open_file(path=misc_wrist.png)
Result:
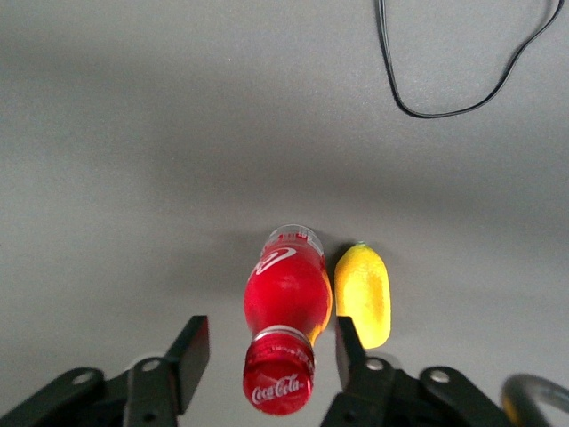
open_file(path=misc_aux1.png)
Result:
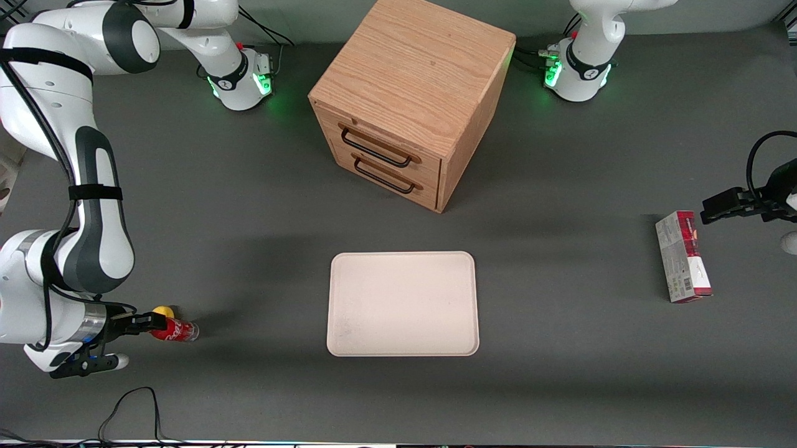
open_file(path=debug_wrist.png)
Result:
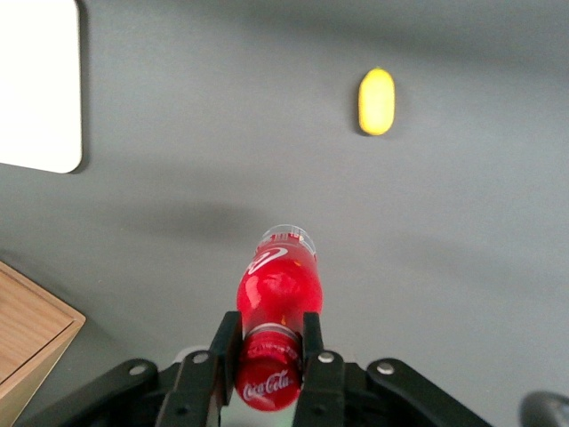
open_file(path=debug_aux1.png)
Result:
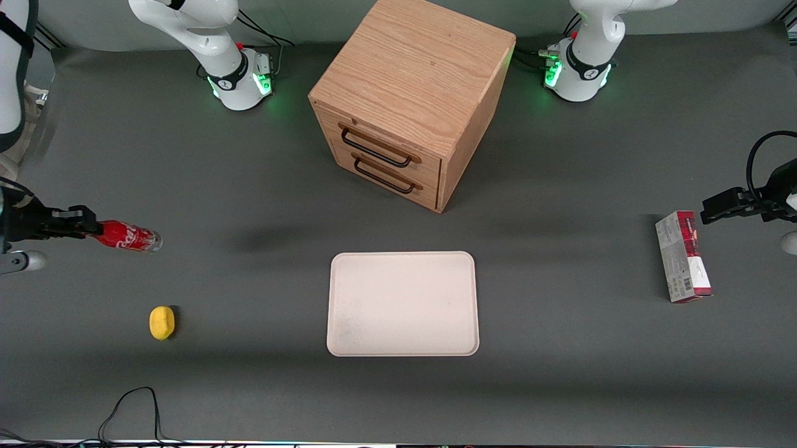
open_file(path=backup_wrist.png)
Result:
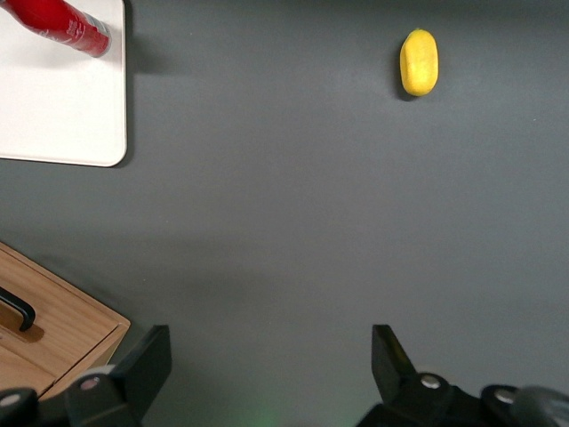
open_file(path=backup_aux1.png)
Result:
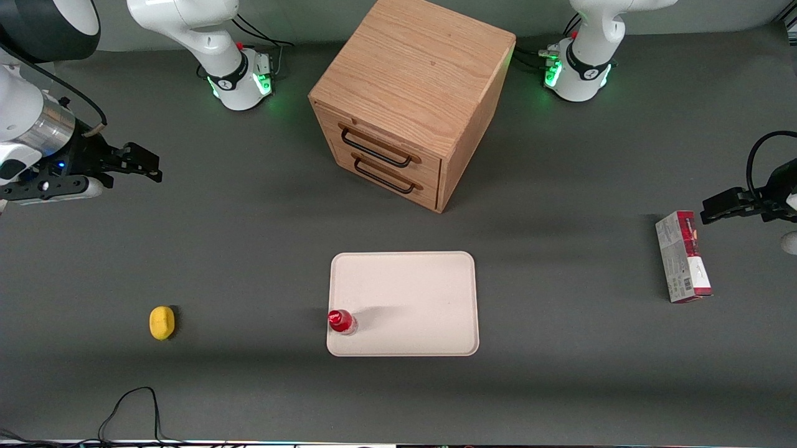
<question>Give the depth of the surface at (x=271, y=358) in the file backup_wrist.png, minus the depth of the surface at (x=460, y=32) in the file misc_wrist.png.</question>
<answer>32.6 cm</answer>
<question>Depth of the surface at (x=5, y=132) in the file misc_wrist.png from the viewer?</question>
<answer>29.5 cm</answer>
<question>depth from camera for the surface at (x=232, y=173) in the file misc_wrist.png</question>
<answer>29.4 cm</answer>
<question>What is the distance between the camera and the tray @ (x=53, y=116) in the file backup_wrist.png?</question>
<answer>52.6 cm</answer>
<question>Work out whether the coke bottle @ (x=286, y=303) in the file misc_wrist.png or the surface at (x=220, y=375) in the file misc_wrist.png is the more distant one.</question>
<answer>the surface at (x=220, y=375) in the file misc_wrist.png</answer>
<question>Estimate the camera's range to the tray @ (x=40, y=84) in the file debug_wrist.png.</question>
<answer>50.2 cm</answer>
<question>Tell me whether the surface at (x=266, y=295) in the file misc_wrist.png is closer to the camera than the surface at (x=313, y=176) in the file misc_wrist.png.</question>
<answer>yep</answer>
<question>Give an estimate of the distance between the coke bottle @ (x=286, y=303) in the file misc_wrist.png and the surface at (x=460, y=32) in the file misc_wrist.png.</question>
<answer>25.8 cm</answer>
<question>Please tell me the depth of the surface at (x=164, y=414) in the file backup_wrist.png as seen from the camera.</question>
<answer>62.7 cm</answer>
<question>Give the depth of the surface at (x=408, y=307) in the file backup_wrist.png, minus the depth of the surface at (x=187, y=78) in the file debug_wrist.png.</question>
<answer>7.9 cm</answer>
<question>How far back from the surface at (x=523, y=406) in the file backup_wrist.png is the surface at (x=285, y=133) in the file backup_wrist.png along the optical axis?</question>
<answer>43.7 cm</answer>
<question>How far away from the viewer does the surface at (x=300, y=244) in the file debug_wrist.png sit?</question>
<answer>25.2 cm</answer>
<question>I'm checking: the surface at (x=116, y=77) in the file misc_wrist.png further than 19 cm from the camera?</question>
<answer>yep</answer>
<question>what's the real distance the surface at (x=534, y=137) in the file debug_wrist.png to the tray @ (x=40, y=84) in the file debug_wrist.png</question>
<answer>72.9 cm</answer>
